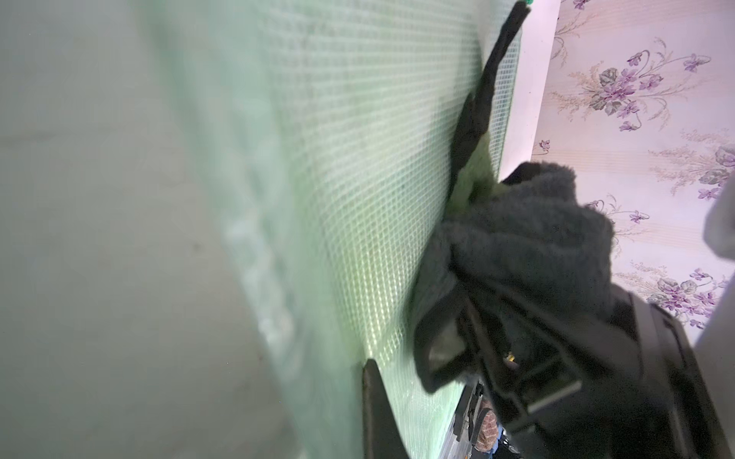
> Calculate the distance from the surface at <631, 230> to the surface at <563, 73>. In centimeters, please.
It's about 31.8 cm.
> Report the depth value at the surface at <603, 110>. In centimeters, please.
Roughly 46.4 cm.
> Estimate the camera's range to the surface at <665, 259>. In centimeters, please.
Somewhere near 49.3 cm.
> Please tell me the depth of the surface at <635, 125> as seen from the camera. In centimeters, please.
The surface at <635, 125> sits about 44.9 cm away.
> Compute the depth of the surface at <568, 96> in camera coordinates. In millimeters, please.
It's about 484 mm away.
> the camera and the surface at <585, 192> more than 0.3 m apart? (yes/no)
yes
